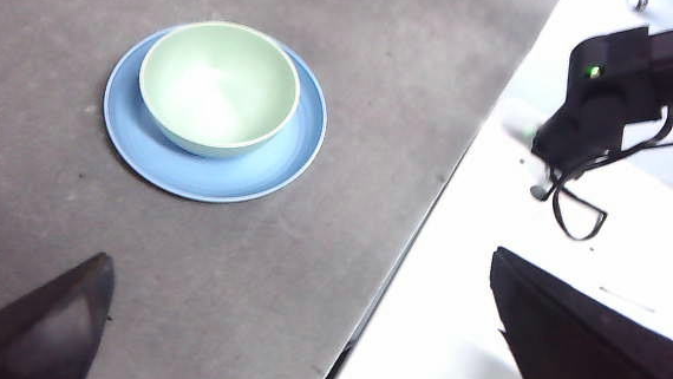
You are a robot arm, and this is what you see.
Which side of the plate near x=226, y=180 are the gripper jaws on in the image, right or left?

Right.

Along the image's horizontal axis, which side of the bowl near x=219, y=85 do the jaws fall on?

Right.

Vertically in the frame, which direction is the plate near x=226, y=180 from the bowl near x=219, y=85: down or up?

Down.

Does moving the gripper forward 20 inches result in the fingertips stopping short of the plate near x=226, y=180?

No.

